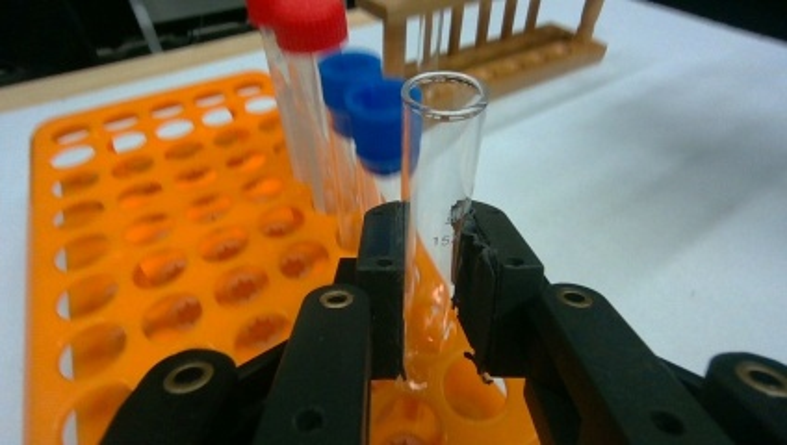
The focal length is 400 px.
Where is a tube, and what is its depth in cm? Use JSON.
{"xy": [444, 97], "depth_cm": 6.8}
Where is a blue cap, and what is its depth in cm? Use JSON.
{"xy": [372, 99], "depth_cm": 9.2}
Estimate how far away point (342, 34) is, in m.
0.115
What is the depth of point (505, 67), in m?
0.329
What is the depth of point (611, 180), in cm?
25.2
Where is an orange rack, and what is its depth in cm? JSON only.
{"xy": [184, 247], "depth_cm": 14.7}
